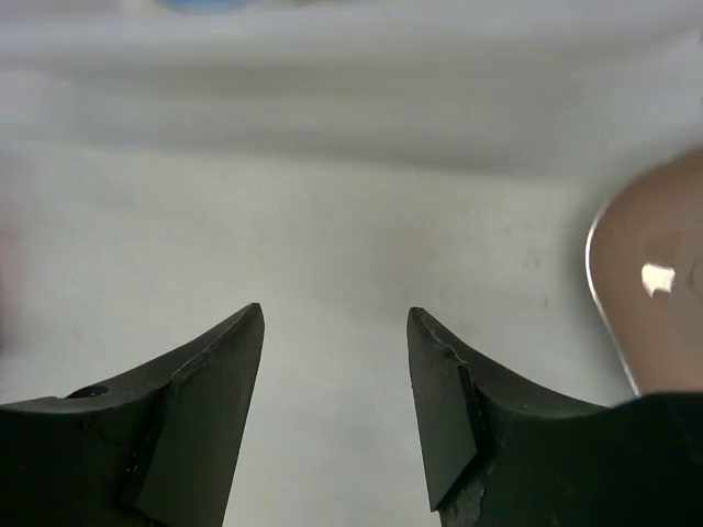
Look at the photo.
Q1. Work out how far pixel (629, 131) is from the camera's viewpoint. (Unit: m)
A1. Estimated at 0.222 m.

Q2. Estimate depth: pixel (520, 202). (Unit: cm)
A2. Somewhere near 23.8 cm.

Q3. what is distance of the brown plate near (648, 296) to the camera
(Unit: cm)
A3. The camera is 21.5 cm from the brown plate near (648, 296).

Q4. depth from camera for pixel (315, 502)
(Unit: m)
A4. Roughly 0.270 m from the viewpoint.

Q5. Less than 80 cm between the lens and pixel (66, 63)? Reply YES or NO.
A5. YES

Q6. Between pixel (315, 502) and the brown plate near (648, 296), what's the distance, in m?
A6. My estimate is 0.225 m.

